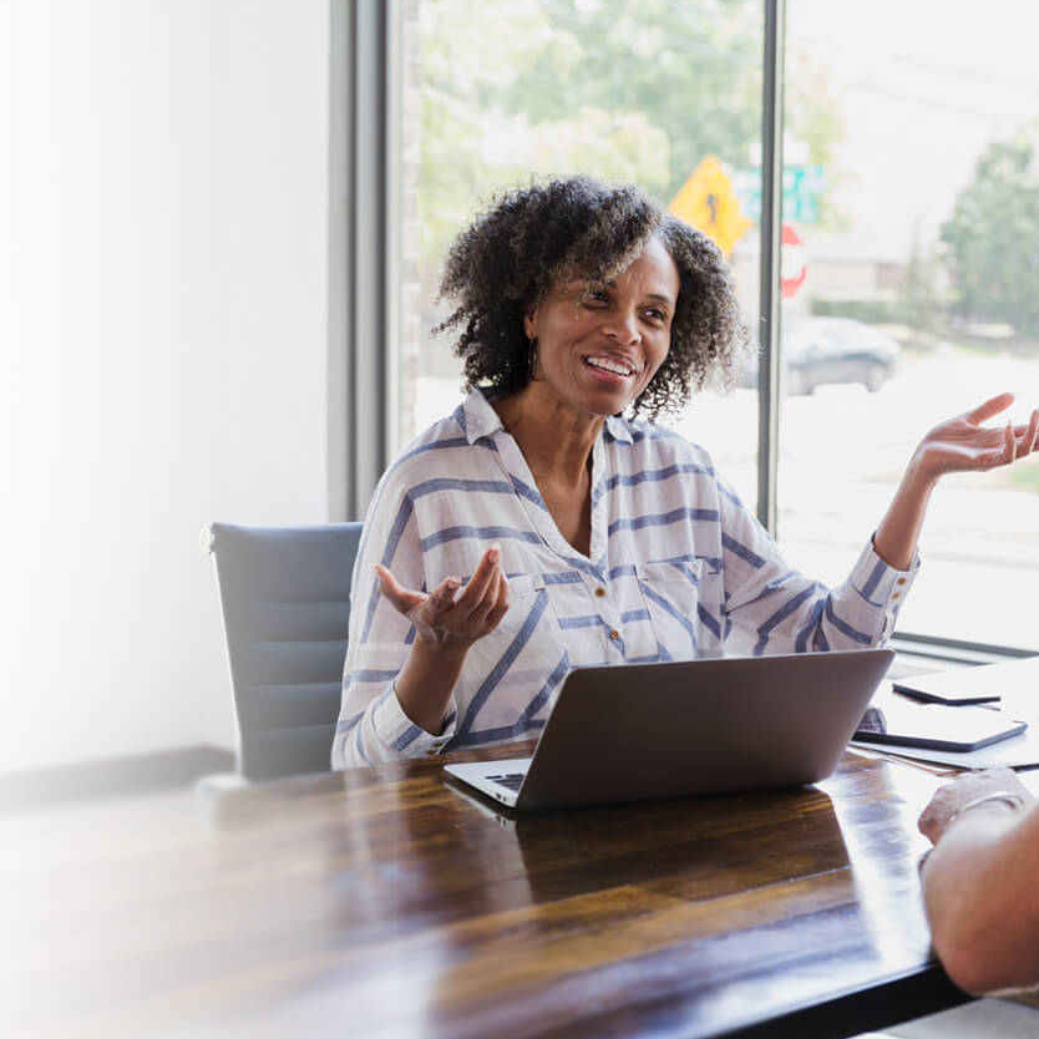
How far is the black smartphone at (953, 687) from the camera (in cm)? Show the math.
Opposite edges: (893, 690), (996, 685)
Physical size parallel to the image plane ≈ 12.9 cm
Size in pixels = √((996 − 893)² + (690 − 685)²) = 103 px
Focal length ≈ 1800 px
Depth = focal length × physical size ÷ size in pixels = 1800 × 12.9 ÷ 103 = 225.4 cm
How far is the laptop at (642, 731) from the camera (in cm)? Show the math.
Opposite edges: (445, 764), (859, 725)
Physical size parallel to the image plane ≈ 37.0 cm
Size in pixels = √((859 − 445)² + (764 − 725)²) = 416 px
Depth = focal length × physical size ÷ size in pixels = 1800 × 37.0 ÷ 416 = 160.1 cm
